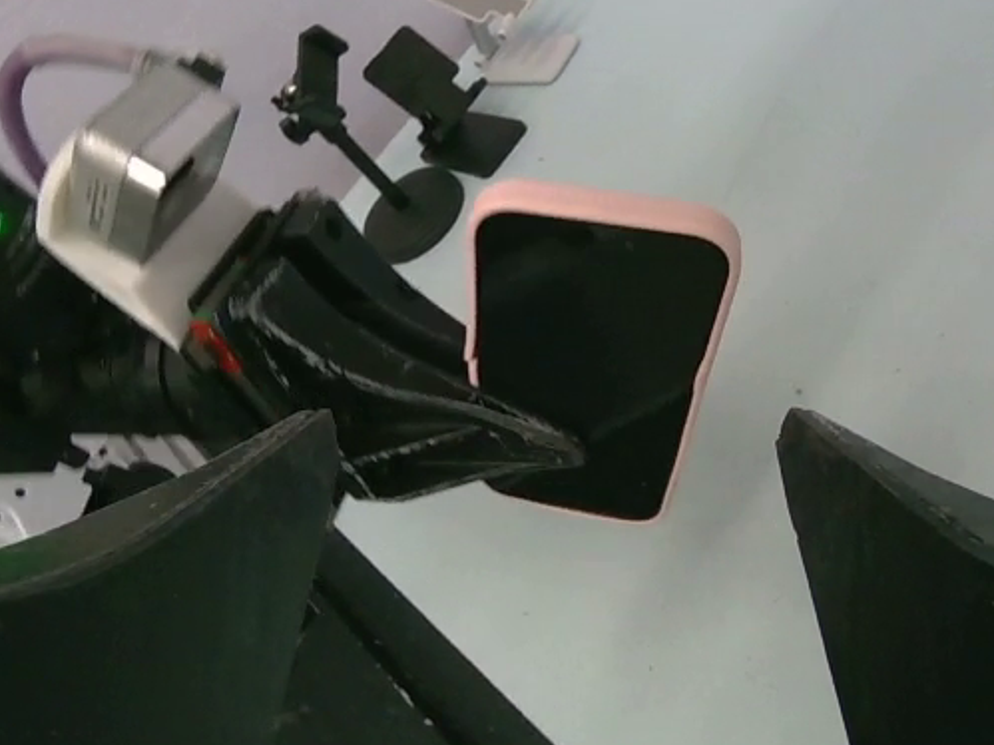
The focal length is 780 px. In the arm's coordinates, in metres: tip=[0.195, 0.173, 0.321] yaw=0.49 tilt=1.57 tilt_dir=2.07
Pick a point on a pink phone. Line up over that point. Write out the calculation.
Pink phone: pixel (600, 289)
Spot straight below the gripper: (866, 735)
Offset right in the image ≈ -0.006 m
Offset up in the image ≈ 0.067 m
Image right, in the arm's axes = (cos(yaw), sin(yaw)) = (cos(0.49), sin(0.49)) = (0.882, 0.471)
Image up, in the arm's axes = (-sin(yaw), cos(yaw)) = (-0.471, 0.882)
Move = offset right · image right + offset up · image up = -0.006 · (0.882, 0.471) + 0.067 · (-0.471, 0.882) = (-0.037, 0.056) m
New position = tip + move = (0.195, 0.173) + (-0.037, 0.056) = (0.158, 0.229) m
Length of the move = √((-0.037)² + 0.056²) = 0.067 m
Lined up already (within 0.02 m)? 0.067 ≥ 0.02, so no
